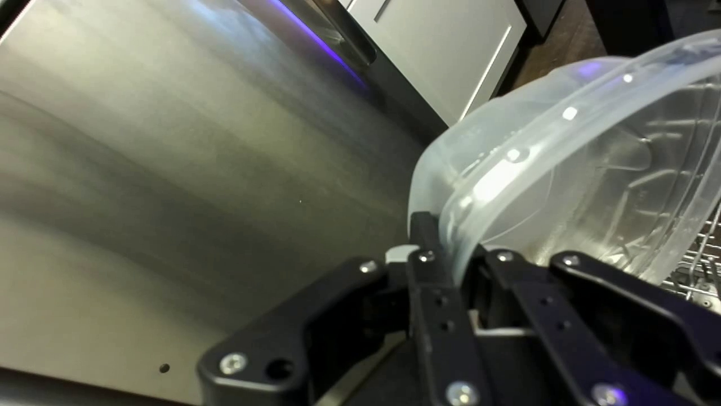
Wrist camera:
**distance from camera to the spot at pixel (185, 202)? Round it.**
Looks like 64 centimeters.

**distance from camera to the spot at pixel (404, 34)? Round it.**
Looks like 116 centimeters.

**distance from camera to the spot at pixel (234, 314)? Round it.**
Looks like 72 centimeters.

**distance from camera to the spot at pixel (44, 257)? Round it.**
Looks like 54 centimeters.

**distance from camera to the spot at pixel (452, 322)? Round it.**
Looks like 9 centimeters.

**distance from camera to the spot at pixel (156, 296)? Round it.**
Looks like 63 centimeters.

